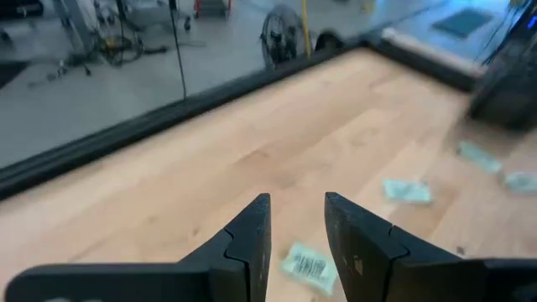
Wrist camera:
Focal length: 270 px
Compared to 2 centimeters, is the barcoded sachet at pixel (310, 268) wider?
Yes.
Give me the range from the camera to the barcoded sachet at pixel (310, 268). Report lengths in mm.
277 millimeters.
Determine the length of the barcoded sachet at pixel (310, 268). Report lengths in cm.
5.4 centimeters.
